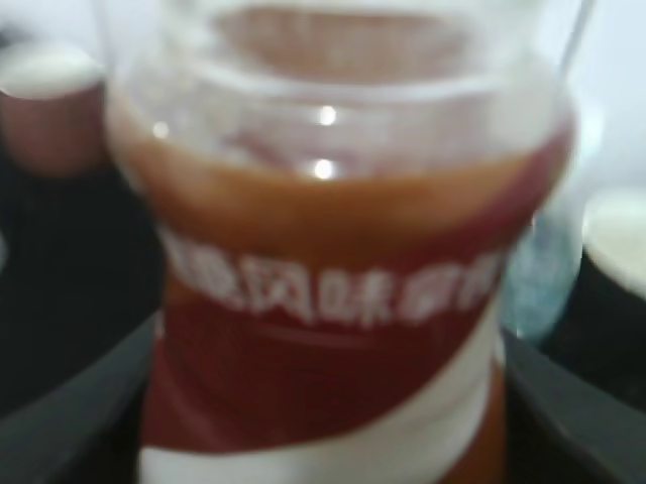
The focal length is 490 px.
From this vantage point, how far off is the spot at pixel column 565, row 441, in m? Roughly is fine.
0.07

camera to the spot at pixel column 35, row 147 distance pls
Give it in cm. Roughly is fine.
44

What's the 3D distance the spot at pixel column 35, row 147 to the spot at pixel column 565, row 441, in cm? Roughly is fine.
48

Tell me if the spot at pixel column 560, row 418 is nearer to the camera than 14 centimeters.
Yep

